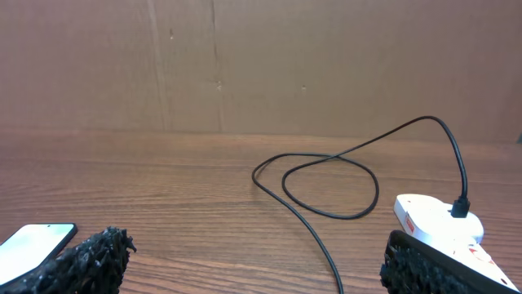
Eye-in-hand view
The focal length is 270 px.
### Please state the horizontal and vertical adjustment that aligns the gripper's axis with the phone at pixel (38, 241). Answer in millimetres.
Left by 277 mm, down by 175 mm.

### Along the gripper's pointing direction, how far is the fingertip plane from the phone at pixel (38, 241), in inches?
6.9 in.

